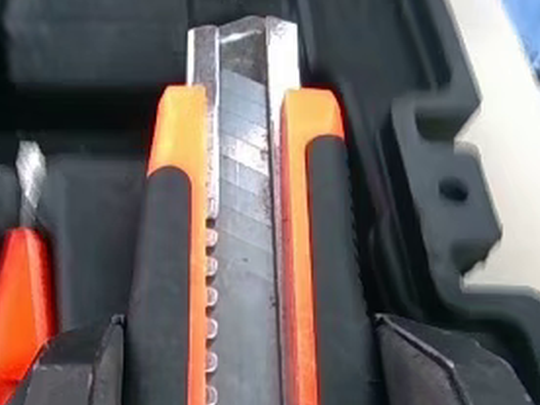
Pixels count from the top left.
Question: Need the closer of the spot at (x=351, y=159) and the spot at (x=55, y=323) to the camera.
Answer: the spot at (x=55, y=323)

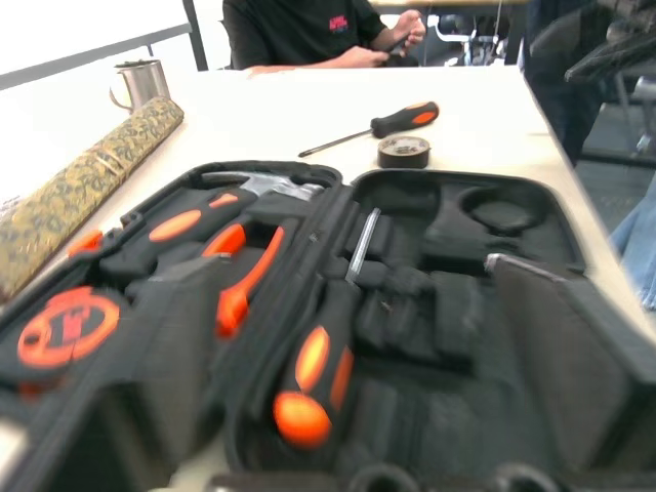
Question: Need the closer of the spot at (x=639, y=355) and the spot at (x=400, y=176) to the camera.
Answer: the spot at (x=639, y=355)

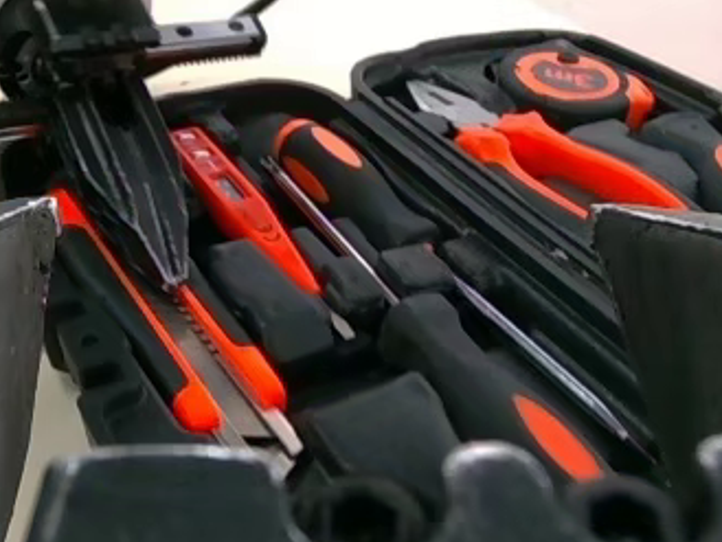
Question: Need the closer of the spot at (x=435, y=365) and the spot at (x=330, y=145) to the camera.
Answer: the spot at (x=435, y=365)

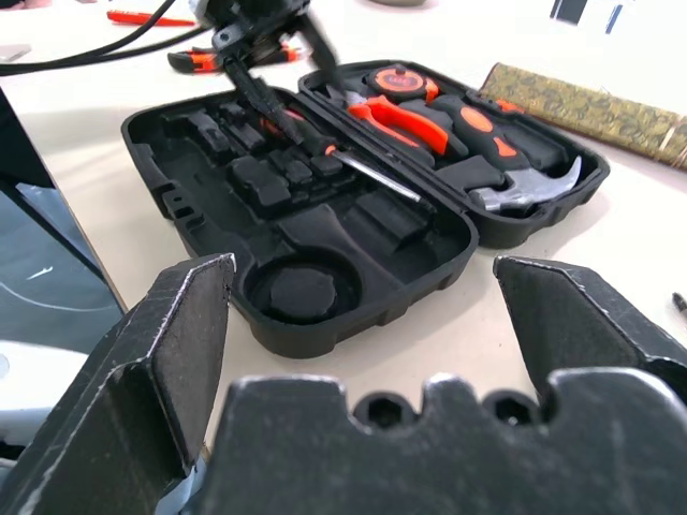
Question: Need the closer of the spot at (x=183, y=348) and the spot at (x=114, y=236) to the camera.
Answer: the spot at (x=183, y=348)

